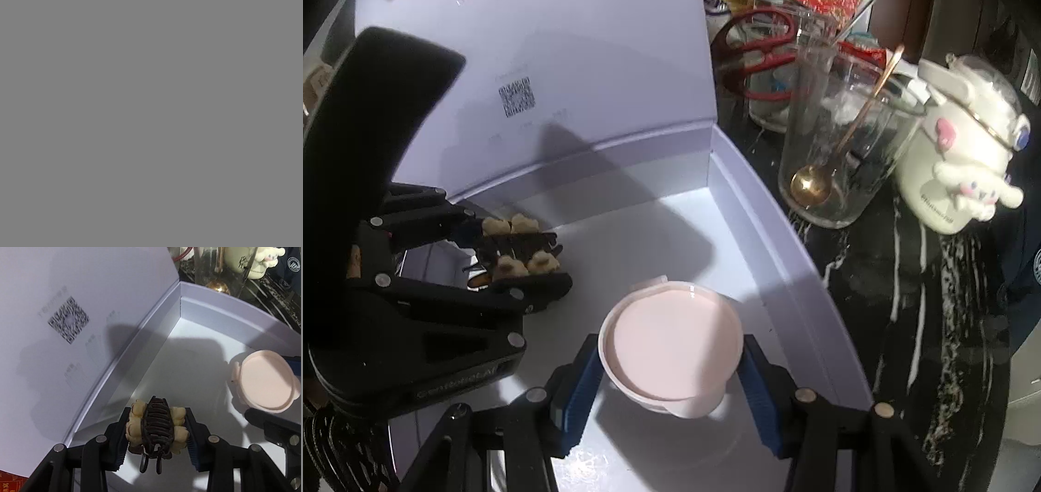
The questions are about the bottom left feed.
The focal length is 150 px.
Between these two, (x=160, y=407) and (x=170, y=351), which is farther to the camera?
(x=170, y=351)

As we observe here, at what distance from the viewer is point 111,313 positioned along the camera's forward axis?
0.087 meters

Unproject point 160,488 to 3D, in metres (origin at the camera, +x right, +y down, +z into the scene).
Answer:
(0.008, 0.115, 0.106)

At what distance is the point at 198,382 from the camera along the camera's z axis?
143 mm

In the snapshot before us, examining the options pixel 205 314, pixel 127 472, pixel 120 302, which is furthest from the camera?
pixel 205 314

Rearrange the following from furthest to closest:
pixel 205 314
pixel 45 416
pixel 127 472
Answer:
pixel 205 314
pixel 127 472
pixel 45 416

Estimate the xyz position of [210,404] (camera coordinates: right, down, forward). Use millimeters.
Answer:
(59, 35, 132)

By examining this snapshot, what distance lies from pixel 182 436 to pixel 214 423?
56 mm

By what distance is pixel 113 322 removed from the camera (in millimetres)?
90

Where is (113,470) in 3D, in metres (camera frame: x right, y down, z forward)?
(-0.021, 0.055, 0.064)

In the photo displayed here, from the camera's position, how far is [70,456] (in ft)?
0.212

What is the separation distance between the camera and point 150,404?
0.109 meters

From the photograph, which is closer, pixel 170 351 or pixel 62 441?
pixel 62 441

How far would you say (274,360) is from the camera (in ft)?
0.326

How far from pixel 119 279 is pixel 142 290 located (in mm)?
23

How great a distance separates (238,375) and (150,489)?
0.440 ft

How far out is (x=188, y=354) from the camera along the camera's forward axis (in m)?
0.157

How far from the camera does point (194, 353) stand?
0.511ft

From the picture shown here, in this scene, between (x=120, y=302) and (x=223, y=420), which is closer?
(x=120, y=302)

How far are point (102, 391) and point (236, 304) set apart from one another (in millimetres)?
144

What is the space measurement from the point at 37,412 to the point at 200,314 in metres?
0.177

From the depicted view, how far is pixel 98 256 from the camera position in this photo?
0.063 metres

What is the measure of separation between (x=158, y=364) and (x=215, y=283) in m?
0.132
